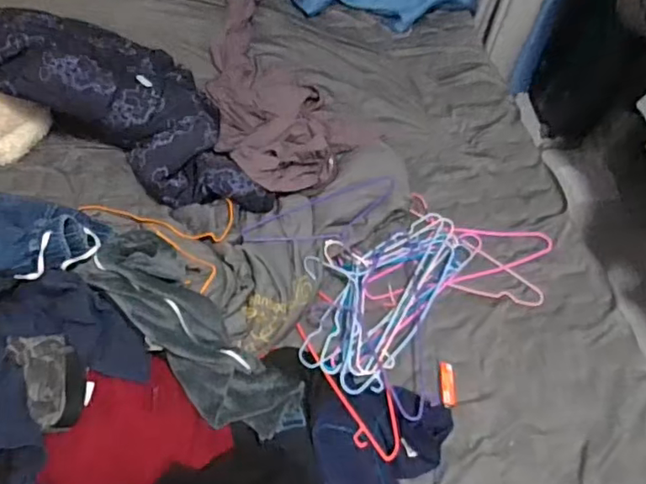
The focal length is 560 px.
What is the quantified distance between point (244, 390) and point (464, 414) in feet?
1.34

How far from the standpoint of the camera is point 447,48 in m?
1.62

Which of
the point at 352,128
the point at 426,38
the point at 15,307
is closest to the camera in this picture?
the point at 15,307

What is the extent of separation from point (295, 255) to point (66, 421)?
53.0 cm

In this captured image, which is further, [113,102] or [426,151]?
[426,151]

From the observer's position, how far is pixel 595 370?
3.870 ft

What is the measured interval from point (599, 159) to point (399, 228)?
1052mm

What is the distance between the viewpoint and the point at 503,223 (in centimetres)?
135.3

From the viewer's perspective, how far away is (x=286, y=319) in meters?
1.09

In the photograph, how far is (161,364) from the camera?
1.00 m

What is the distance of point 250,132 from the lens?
1312mm

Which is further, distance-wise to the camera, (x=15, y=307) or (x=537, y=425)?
(x=537, y=425)

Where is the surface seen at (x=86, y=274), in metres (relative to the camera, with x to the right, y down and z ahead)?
(-0.444, 0.060, 0.999)

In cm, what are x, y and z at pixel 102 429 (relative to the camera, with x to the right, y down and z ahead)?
(-38.9, 32.5, 95.9)

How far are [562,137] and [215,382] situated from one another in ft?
5.40

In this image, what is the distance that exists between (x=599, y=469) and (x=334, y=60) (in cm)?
110.1

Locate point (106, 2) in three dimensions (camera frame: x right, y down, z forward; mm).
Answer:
(-670, -740, 1589)

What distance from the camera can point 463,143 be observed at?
148.4cm

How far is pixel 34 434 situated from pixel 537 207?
1.15 meters

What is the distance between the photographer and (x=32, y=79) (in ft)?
3.61

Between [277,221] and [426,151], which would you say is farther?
[426,151]

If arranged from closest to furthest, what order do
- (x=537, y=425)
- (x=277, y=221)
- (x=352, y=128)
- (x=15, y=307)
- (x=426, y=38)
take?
(x=15, y=307) < (x=537, y=425) < (x=277, y=221) < (x=352, y=128) < (x=426, y=38)

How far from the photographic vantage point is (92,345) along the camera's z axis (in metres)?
1.00
